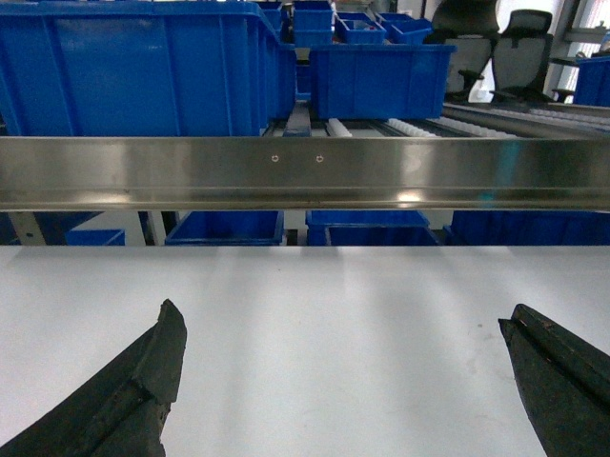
| sideways move to the shiny stainless-steel rail seen at (293, 183) | left by 3 centimetres |
| fingers to the shiny stainless-steel rail seen at (293, 183) forward along the gripper's pointing direction | 41 centimetres |
